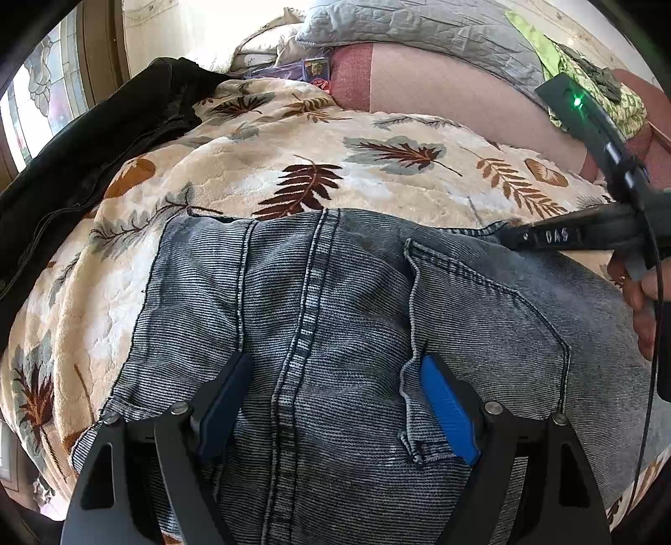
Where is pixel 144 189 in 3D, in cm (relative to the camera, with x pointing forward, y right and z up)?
(22.1, -21.8, 11.3)

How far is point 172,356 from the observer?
0.329ft

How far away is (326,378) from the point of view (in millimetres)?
96

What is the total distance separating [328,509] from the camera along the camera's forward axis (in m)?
0.07

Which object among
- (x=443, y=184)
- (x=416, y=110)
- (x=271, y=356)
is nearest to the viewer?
(x=271, y=356)

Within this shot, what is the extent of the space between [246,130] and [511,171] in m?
0.39

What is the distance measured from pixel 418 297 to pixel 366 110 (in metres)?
0.53

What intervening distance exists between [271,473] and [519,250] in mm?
229

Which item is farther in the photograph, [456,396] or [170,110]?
[170,110]

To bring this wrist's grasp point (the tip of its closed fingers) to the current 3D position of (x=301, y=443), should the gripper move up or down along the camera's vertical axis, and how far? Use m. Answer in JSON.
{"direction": "down", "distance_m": 0.024}

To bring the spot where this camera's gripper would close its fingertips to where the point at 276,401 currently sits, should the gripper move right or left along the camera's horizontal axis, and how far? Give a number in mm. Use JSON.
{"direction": "left", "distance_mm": 22}

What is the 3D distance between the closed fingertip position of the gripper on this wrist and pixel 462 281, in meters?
0.08

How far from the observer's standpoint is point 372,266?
0.12 metres

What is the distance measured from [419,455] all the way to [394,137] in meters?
0.38

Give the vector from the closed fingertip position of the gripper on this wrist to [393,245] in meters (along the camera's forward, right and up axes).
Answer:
(0.002, 0.031, 0.057)

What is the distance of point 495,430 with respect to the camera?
56 millimetres

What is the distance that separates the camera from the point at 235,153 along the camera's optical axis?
0.767ft

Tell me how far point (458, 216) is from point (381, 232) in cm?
12.4

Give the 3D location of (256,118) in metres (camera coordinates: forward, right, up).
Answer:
(0.349, -0.130, 0.283)

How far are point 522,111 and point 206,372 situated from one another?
0.72 metres

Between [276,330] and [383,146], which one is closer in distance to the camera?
[276,330]

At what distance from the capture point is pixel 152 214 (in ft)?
0.63

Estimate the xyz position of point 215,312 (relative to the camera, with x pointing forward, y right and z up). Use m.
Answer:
(0.110, -0.055, -0.012)

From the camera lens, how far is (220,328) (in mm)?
108

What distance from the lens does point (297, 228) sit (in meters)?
0.13

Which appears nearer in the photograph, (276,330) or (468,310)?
(276,330)

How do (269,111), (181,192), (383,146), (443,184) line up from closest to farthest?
(181,192)
(443,184)
(383,146)
(269,111)
